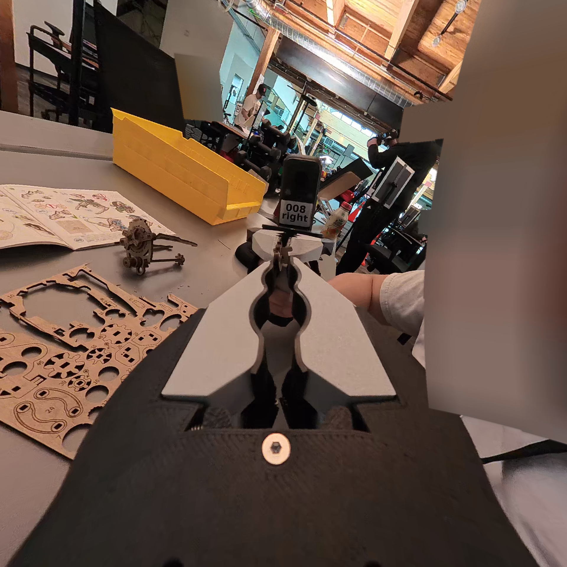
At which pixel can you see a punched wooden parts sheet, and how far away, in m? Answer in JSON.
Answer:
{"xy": [61, 353], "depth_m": 0.179}

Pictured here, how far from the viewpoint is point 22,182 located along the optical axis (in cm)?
32.0

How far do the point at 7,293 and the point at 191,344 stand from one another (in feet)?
0.735

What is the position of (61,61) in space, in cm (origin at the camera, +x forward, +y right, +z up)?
(160.6, -149.6, 149.8)

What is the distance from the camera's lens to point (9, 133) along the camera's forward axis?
0.407 meters

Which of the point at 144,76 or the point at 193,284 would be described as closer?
the point at 193,284

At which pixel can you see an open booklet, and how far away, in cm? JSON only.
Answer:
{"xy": [61, 211], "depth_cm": 30.6}

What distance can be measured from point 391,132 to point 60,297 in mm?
3024

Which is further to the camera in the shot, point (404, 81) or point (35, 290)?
point (404, 81)

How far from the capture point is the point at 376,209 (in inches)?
73.87

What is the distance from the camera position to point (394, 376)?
6.9 cm

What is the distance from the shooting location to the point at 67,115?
8.345 ft

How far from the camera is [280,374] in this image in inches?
10.74

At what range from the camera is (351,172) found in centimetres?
122.2

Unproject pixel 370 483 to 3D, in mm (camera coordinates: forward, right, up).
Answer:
(45, 16, -38)

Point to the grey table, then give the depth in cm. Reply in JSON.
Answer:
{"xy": [198, 266], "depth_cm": 36.4}

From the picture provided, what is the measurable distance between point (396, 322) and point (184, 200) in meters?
0.486

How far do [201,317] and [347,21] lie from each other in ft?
22.514

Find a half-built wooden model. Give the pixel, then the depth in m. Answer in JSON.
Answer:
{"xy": [143, 245], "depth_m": 0.284}

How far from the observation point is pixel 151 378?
0.226ft

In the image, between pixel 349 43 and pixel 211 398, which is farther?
pixel 349 43

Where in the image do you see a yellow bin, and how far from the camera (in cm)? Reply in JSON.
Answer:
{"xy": [183, 172], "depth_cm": 47.5}
